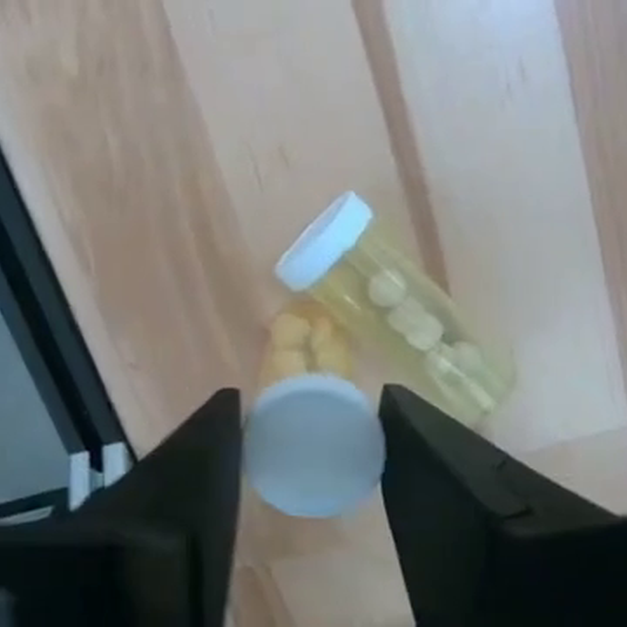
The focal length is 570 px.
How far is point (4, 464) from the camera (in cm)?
113.8
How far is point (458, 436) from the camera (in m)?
0.08
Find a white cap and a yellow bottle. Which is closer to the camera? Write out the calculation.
White cap: pixel (326, 241), depth ≈ 12.8 cm
Yellow bottle: pixel (392, 288), depth ≈ 15.2 cm
Compare the depths: 12.8 < 15.2
Closer to the camera: white cap
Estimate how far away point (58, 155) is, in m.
0.15
